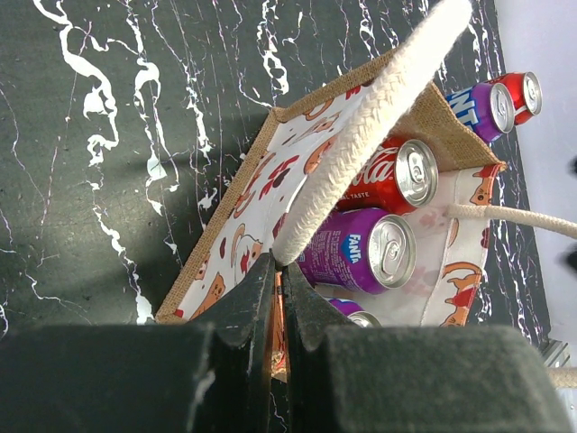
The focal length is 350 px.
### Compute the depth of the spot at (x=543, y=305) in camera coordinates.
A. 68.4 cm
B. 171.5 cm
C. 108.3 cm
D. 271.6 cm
A.

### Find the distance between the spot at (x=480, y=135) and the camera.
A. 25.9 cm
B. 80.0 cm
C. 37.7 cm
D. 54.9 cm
C.

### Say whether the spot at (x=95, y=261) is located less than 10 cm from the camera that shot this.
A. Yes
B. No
B.

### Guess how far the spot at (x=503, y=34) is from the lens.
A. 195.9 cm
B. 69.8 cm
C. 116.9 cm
B.

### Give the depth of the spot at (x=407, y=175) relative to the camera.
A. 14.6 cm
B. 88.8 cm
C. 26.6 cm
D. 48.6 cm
C.

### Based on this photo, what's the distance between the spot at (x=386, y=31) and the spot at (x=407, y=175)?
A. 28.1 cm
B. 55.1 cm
A.

